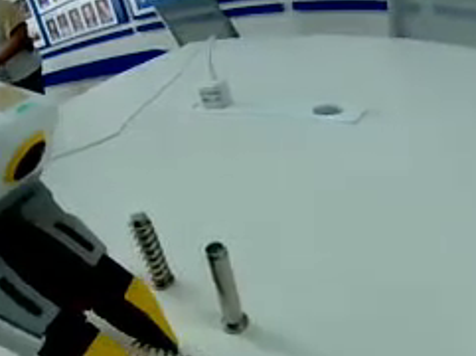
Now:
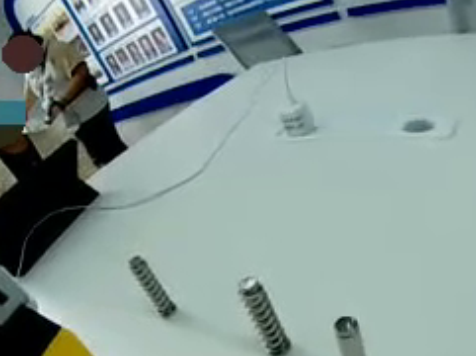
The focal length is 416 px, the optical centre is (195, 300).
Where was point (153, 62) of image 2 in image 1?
[91, 30]
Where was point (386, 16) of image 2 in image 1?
[330, 14]
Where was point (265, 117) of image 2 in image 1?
[185, 89]
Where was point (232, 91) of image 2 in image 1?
[159, 64]
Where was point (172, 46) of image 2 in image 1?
[114, 17]
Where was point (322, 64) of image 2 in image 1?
[252, 48]
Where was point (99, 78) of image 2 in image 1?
[37, 41]
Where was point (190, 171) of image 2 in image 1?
[107, 132]
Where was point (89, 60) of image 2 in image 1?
[30, 22]
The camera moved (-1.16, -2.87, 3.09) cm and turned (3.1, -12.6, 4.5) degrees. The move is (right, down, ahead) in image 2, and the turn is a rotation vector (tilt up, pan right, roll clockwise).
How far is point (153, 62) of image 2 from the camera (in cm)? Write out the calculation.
Same point in image 1: (91, 30)
Lens distortion: too large to triangulate
Depth ≈ 294.8 cm
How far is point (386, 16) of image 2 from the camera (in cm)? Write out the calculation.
Same point in image 1: (330, 14)
Lens distortion: too large to triangulate
Depth ≈ 158.6 cm
